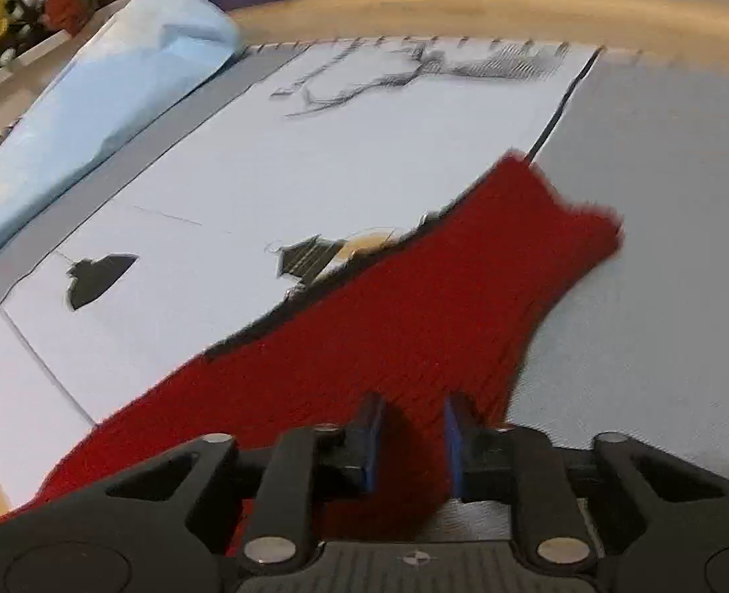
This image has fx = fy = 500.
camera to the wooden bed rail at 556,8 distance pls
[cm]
It's 37.3 centimeters away.
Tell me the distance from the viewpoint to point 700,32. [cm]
Its depth is about 30.4 centimeters.
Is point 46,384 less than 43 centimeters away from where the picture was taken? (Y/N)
Y.
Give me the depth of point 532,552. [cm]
Maybe 5.6 centimeters.
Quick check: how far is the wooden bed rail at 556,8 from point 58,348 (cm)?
Somewhere around 47.0 centimeters.
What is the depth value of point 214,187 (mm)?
It's 337 millimeters away.
